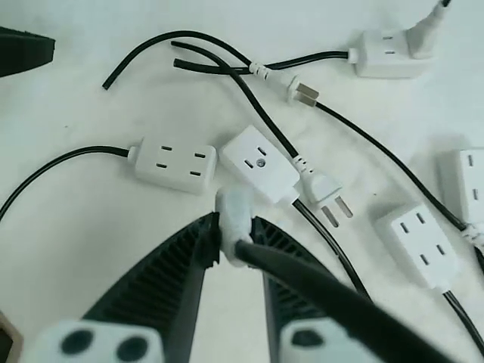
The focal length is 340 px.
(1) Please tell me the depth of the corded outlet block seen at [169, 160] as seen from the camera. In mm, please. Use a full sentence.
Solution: The camera is separated from the corded outlet block seen at [169, 160] by 224 millimetres.
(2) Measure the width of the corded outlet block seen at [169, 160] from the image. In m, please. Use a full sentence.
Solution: The estimated width of the corded outlet block seen at [169, 160] is 0.031 metres.
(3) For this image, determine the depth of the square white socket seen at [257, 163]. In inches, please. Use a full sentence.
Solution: The square white socket seen at [257, 163] sits 8.5 inches from the camera.
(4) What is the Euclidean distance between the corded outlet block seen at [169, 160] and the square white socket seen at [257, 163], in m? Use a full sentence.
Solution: Measured point to point, the corded outlet block seen at [169, 160] and the square white socket seen at [257, 163] are 0.058 metres apart.
